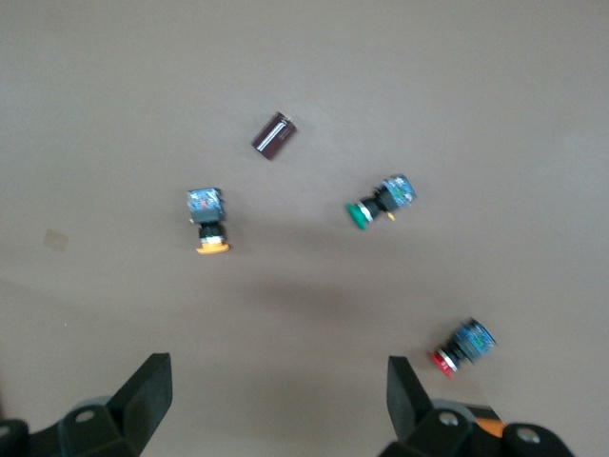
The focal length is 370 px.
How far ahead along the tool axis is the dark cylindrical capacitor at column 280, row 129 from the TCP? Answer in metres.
The fingertips would draw level with the dark cylindrical capacitor at column 280, row 129 after a forward move of 0.287 metres.
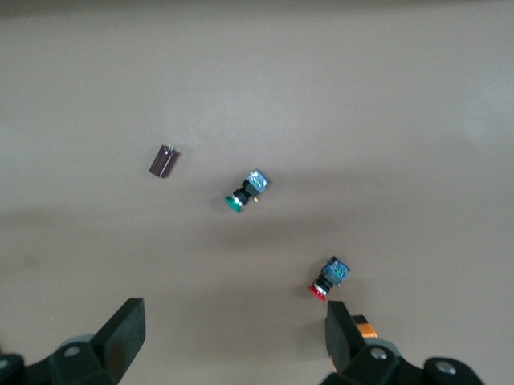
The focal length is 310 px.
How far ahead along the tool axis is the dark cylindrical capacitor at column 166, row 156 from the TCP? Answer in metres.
The fingertips would draw level with the dark cylindrical capacitor at column 166, row 156 after a forward move of 0.372 metres.
